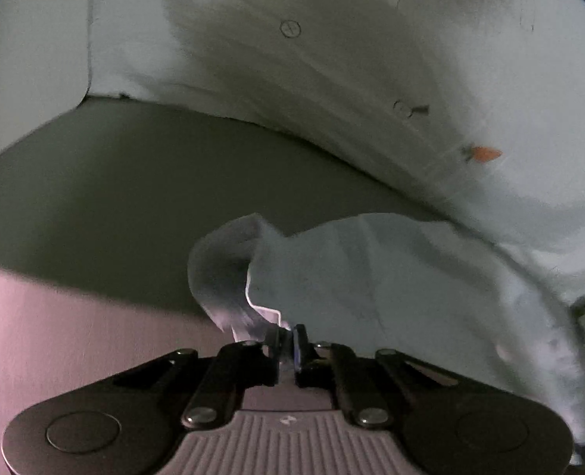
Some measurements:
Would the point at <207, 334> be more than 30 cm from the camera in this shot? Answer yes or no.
No

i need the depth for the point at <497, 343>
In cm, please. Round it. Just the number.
30

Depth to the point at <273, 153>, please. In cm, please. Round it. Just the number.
41

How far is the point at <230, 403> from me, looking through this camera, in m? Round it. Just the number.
0.06

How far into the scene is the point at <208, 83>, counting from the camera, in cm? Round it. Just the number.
42

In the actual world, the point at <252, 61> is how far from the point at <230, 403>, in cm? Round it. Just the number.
45

